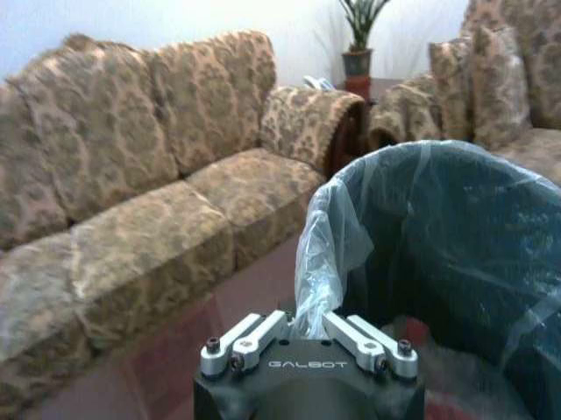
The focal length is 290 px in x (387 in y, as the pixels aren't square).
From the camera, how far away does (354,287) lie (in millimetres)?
277

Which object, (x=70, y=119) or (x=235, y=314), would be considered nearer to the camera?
(x=235, y=314)

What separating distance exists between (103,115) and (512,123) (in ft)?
6.20

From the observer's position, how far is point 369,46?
2.70m

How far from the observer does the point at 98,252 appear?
1084 mm

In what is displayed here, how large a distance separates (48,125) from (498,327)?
164.6 centimetres

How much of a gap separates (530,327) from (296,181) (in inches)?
45.11

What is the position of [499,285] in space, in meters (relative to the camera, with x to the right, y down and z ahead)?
(0.186, 0.047, 0.243)

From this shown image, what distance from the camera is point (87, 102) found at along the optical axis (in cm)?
132.7

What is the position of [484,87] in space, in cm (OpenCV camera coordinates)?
(87.5, -40.9, 123.1)

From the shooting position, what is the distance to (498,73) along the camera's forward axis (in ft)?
3.98

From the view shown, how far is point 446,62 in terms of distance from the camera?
1265mm

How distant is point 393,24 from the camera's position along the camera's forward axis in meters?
2.82

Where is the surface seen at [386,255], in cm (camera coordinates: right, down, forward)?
(10.1, 3.1, 28.0)

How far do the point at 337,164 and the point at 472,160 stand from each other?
1.26m

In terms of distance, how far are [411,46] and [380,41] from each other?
0.29m

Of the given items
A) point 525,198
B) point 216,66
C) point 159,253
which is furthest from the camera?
point 216,66

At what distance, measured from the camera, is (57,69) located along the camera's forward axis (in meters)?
1.28

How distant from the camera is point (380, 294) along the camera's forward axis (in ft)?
0.96

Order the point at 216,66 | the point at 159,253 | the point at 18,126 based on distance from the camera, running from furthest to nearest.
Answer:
the point at 216,66
the point at 18,126
the point at 159,253

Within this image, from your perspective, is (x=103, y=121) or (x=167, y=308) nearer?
(x=167, y=308)

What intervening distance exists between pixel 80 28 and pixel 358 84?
1920 mm

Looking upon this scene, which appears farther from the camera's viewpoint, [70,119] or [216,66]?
[216,66]
